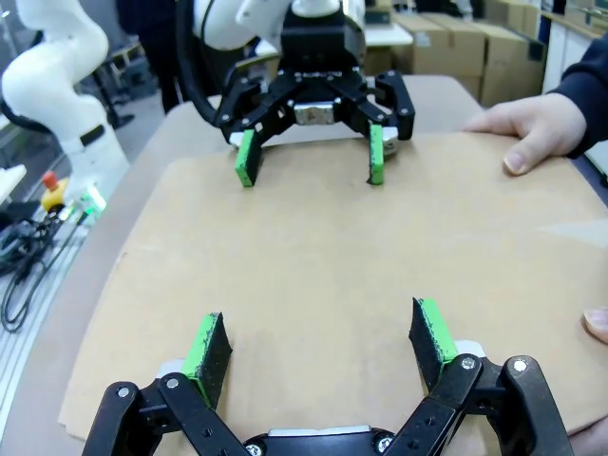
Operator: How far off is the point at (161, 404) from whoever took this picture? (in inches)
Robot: Roughly 3.5 in.
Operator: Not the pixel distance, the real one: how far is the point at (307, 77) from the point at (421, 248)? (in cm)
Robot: 17.8 cm
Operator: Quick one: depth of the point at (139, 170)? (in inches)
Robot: Depth: 19.7 in.
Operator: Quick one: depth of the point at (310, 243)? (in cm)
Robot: Estimated at 17.7 cm.
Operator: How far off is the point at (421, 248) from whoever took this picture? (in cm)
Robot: It's about 16.5 cm away.
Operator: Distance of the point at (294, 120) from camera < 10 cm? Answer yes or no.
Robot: no
